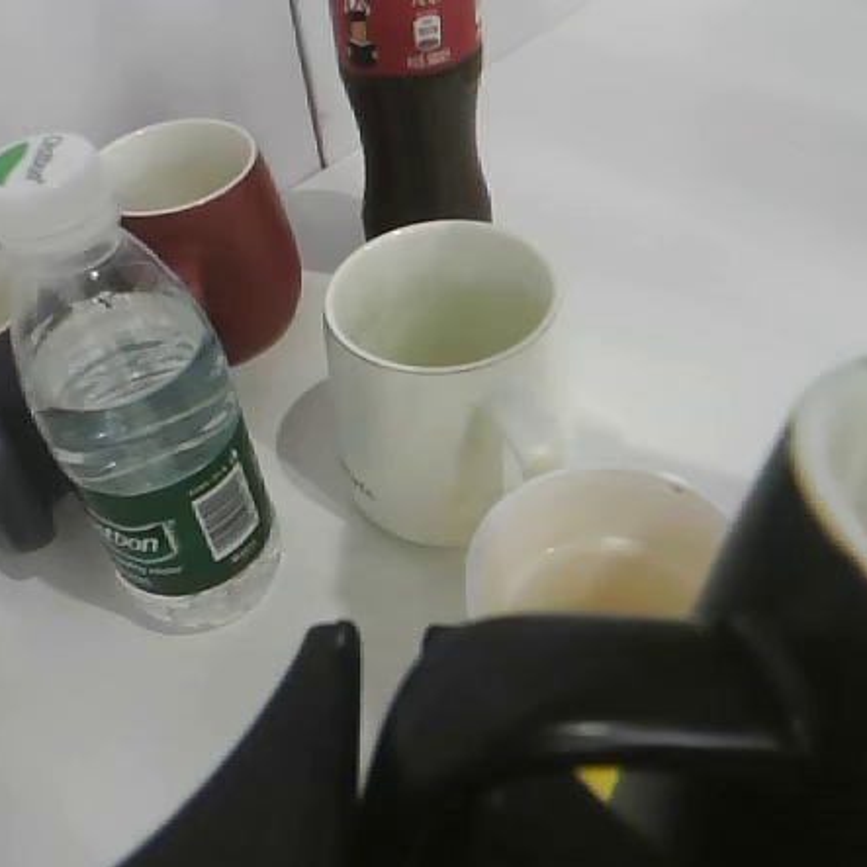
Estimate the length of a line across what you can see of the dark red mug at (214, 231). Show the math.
Real size ≈ 11.1 cm
Edge pixels: (160, 123), (271, 345)
Size in pixels = √((271 - 160)² + (345 - 123)²) = 248 px
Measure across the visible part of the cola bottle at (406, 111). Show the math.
Real size ≈ 5.0 cm
Edge pixels: (357, 119), (475, 101)
Size in pixels = √((475 - 357)² + (119 - 101)²) = 119 px
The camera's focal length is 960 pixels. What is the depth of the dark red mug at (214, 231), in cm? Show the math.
Depth = focal length · real size / size in pixels = 960 · 11.1 / 248 = 43.0 cm
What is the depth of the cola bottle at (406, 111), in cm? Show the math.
Depth = focal length · real size / size in pixels = 960 · 5.0 / 119 = 40.3 cm
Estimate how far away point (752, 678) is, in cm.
8.2
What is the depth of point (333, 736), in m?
0.09
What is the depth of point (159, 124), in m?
0.44
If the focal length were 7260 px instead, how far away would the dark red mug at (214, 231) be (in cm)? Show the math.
Depth = focal length · real size / size in pixels = 7260 · 11.1 / 248 = 324.9 cm
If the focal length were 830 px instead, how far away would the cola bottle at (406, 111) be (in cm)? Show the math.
Depth = focal length · real size / size in pixels = 830 · 5.0 / 119 = 34.9 cm
